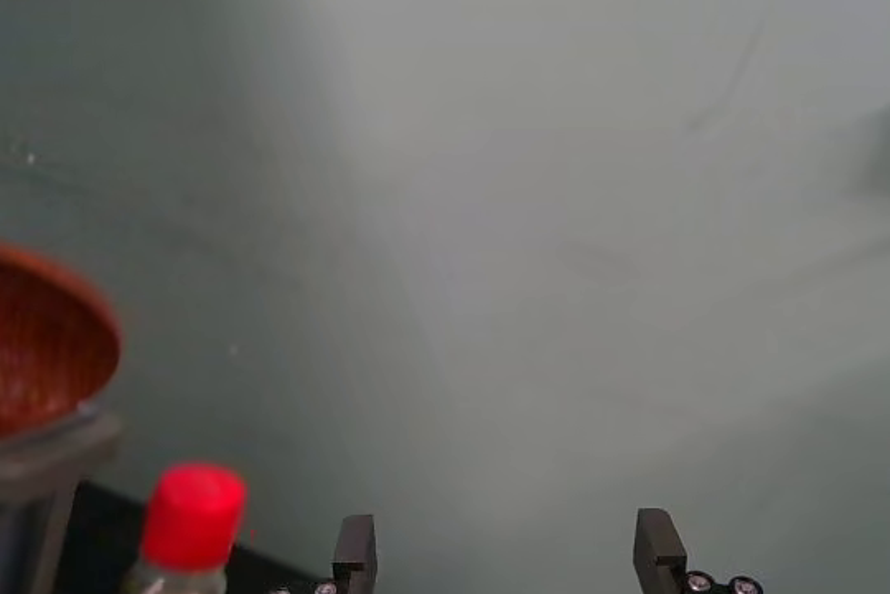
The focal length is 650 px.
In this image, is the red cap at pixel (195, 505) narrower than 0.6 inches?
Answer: no
